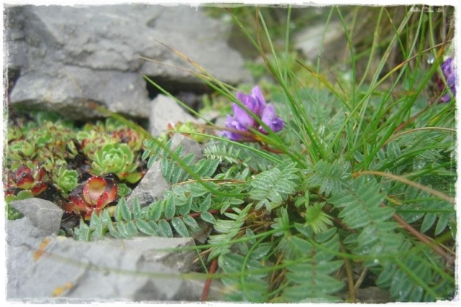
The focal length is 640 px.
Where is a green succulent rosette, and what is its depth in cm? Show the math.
Pixel: (116, 162)
Edges: (94, 154), (141, 174)
Size in pixels = √((141 - 94)² + (174 - 154)²) = 51 px
Real size ≈ 2.8 cm
Distance = focal length · real size / size in pixels = 640 · 2.8 / 51 = 35.1 cm
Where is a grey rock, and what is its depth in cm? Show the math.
Pixel: (112, 53)
Edges: (7, 58), (235, 51)
Size in pixels = √((235 - 7)² + (58 - 51)²) = 228 px
Real size ≈ 15.1 cm
Distance = focal length · real size / size in pixels = 640 · 15.1 / 228 = 42.4 cm
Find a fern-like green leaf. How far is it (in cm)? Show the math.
Pixel: (274, 186)
Edges: (254, 199), (298, 170)
Size in pixels = √((298 - 254)² + (199 - 170)²) = 53 px
Real size ≈ 2.4 cm
Distance = focal length · real size / size in pixels = 640 · 2.4 / 53 = 29.0 cm
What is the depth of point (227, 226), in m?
0.300
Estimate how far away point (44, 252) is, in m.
0.276
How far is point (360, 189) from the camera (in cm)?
28.2
